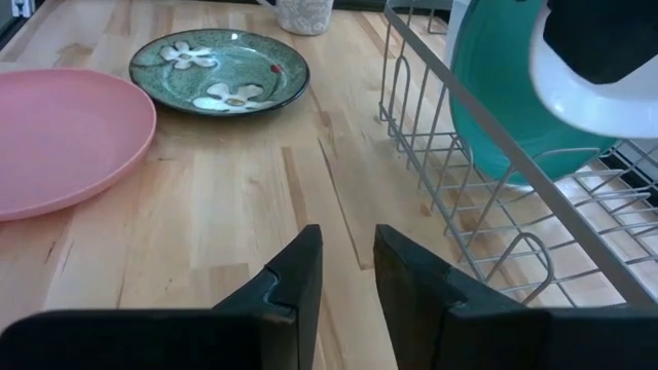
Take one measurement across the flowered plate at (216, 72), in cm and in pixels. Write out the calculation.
True size ≈ 20.9 cm
Edge pixels: (130, 72), (308, 72)
Size in pixels = 308 - 130 = 178 px
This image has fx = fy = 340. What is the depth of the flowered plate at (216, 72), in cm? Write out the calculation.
Distance from the camera = focal length × true size / size in pixels = 340 × 20.9 / 178 = 39.9 cm
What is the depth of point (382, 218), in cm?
31.1
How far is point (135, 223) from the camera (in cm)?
26.8
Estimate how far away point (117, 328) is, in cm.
3.5
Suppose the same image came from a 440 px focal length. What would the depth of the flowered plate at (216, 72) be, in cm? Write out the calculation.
Distance from the camera = focal length × true size / size in pixels = 440 × 20.9 / 178 = 51.7 cm
